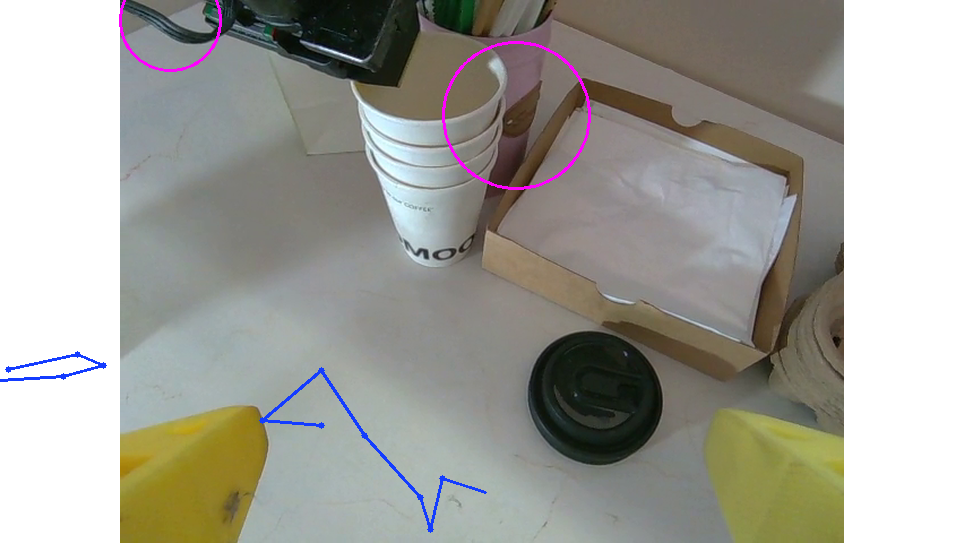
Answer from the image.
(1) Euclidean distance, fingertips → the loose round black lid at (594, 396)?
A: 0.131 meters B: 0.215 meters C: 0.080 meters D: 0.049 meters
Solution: B
